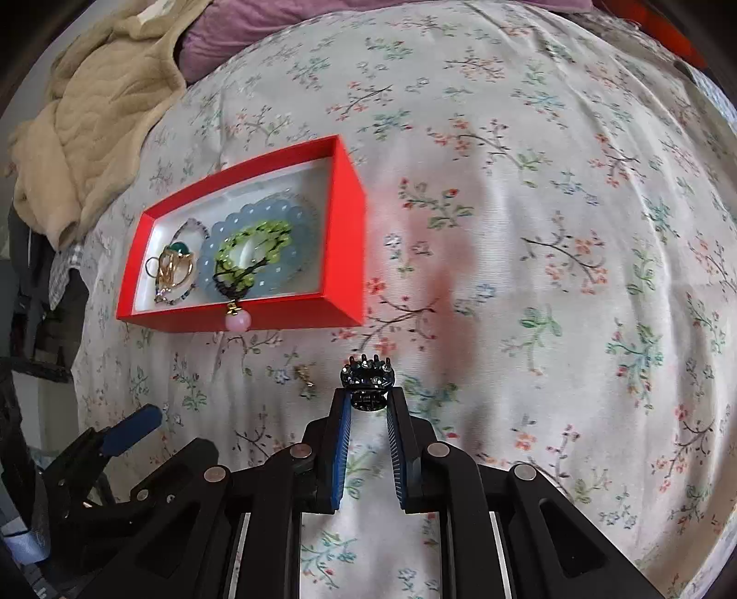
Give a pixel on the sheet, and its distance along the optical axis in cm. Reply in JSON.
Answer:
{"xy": [552, 276], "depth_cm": 12.8}

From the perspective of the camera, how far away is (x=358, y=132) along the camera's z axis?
0.603 ft

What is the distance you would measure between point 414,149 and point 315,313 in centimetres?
13.3

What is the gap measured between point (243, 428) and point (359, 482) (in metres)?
0.083

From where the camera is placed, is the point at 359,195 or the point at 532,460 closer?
the point at 532,460

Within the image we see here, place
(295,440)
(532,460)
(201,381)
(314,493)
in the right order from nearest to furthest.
(314,493) < (532,460) < (295,440) < (201,381)

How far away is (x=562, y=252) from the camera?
0.423ft

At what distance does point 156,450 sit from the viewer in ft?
0.589

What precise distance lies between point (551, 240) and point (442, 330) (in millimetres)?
84

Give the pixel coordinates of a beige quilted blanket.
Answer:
[96, 106]

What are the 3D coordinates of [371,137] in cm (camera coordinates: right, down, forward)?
(0.1, -13.9, 17.8)

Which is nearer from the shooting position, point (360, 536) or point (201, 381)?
point (360, 536)

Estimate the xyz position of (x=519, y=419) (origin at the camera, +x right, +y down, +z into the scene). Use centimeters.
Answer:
(7.1, 4.5, 11.7)

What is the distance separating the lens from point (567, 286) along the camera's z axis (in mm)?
124

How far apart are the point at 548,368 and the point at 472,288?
5.7 centimetres

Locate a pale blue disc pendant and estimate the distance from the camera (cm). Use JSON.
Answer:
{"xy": [258, 249], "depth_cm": 13.8}

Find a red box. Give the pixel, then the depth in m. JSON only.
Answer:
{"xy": [343, 184], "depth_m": 0.131}

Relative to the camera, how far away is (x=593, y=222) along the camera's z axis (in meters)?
0.125

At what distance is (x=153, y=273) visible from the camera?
17.2 cm

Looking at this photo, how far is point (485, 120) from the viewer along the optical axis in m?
0.153

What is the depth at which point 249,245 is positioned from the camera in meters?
0.141
